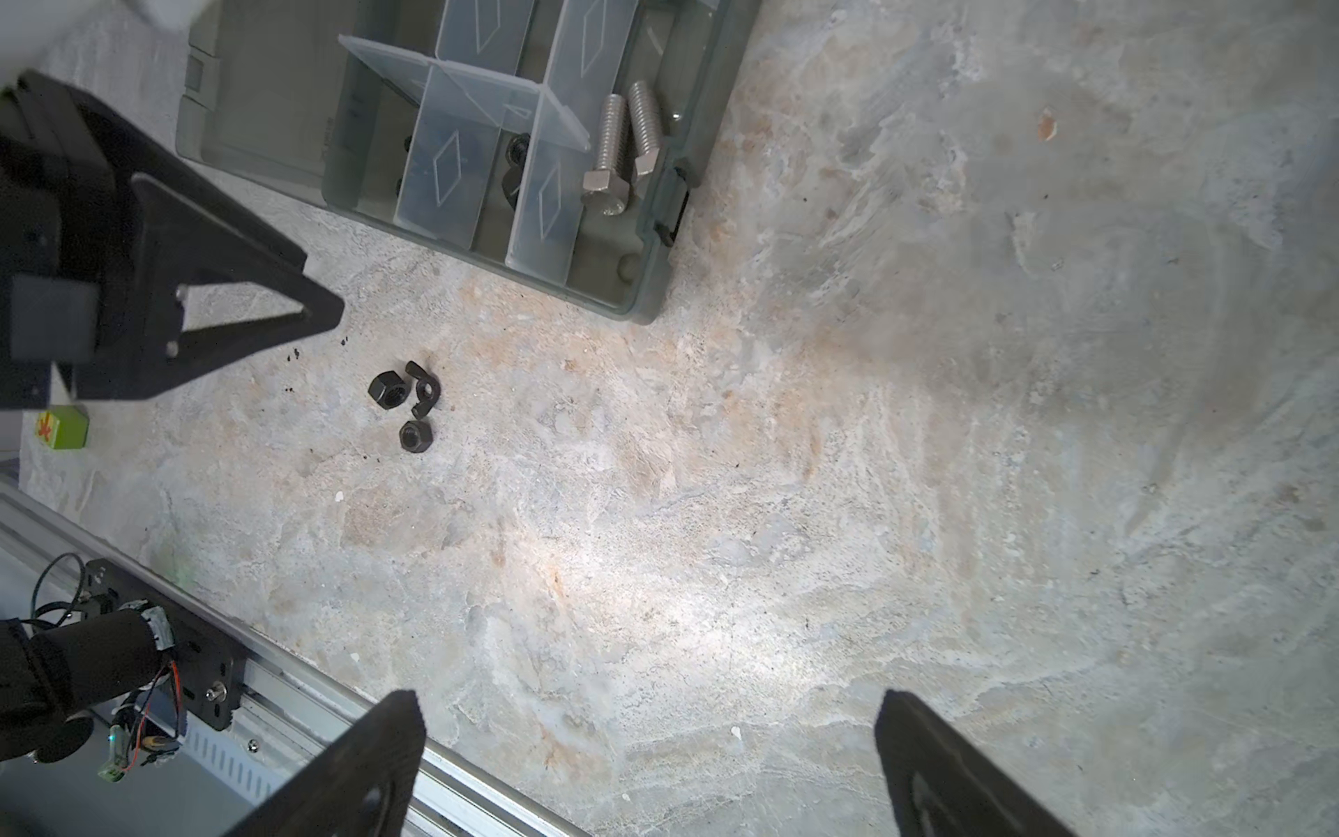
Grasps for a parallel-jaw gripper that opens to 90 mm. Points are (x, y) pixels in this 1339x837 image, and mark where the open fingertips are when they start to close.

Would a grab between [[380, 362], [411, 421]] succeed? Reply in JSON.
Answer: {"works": true}

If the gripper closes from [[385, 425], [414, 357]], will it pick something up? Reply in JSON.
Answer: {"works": false, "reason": "blocked"}

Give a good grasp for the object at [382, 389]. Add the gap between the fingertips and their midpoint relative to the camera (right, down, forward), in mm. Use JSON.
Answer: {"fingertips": [[379, 356], [414, 425]], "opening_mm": 51, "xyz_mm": [-166, -37, 311]}

